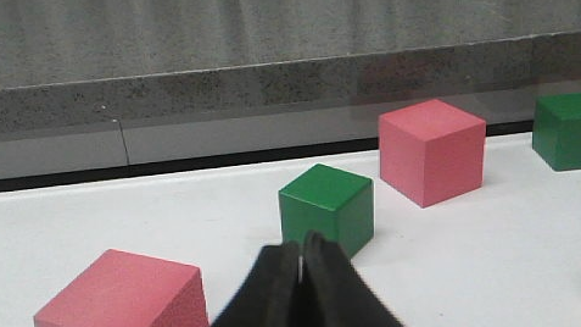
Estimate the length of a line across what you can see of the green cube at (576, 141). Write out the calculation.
Actual size ~ 6.5 cm
Endpoints: (576, 93), (576, 168)
Size in pixels = 168 - 93 = 75 px
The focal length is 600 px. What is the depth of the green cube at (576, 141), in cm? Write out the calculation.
Distance = focal length * actual size / size in pixels = 600 * 6.5 / 75 = 52.0 cm
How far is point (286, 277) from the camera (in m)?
0.096
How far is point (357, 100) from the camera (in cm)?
53.9
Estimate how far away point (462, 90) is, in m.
0.546
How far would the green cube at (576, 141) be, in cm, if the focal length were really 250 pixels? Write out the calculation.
Distance = focal length * actual size / size in pixels = 250 * 6.5 / 75 = 21.7 cm
